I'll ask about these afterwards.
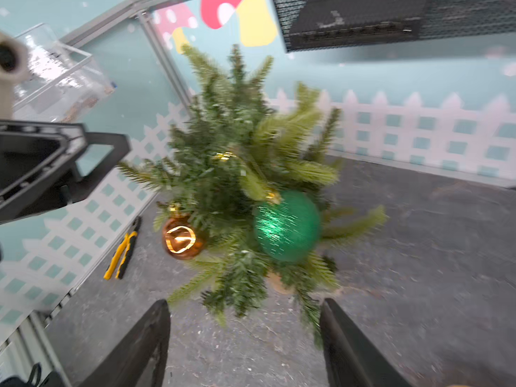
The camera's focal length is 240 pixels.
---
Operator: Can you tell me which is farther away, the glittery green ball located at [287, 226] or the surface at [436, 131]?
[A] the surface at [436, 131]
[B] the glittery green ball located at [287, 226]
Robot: [A]
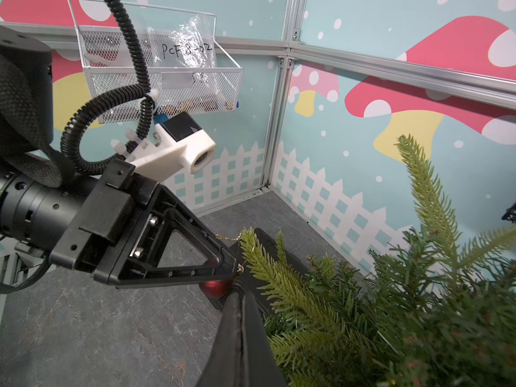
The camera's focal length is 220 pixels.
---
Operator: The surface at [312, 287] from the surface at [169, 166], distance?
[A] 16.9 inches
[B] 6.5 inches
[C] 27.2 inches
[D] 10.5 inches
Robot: [B]
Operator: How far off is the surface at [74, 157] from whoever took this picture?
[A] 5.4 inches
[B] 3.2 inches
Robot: [A]
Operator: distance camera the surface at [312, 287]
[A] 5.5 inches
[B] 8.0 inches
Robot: [B]
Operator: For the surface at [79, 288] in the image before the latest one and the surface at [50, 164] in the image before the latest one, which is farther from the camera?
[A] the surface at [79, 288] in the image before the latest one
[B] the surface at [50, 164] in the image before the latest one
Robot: [A]
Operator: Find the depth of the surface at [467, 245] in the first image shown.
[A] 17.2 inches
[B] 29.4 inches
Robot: [A]
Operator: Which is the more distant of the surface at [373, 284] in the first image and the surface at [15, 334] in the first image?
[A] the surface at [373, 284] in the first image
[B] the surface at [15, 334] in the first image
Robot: [B]
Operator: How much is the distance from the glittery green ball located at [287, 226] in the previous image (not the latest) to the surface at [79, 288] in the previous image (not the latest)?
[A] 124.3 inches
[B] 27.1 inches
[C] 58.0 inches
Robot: [B]
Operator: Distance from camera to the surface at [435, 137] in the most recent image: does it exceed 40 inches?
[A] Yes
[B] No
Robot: [B]
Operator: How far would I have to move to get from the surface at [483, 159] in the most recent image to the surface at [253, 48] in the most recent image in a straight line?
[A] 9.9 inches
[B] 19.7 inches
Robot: [B]
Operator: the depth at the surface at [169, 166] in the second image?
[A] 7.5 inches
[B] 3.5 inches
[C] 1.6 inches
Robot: [A]
